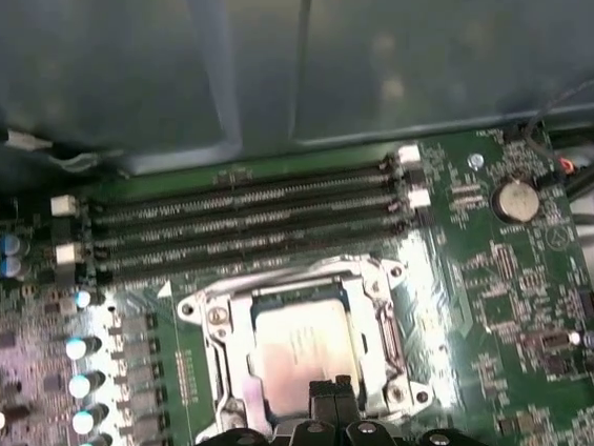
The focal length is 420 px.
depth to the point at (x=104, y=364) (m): 0.17
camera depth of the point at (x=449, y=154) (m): 0.21
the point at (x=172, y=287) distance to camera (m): 0.18
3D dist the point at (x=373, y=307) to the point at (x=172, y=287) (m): 0.09
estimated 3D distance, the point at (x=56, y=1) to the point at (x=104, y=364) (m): 0.14
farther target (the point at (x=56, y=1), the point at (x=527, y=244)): point at (x=527, y=244)
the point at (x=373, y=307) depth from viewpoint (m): 0.18
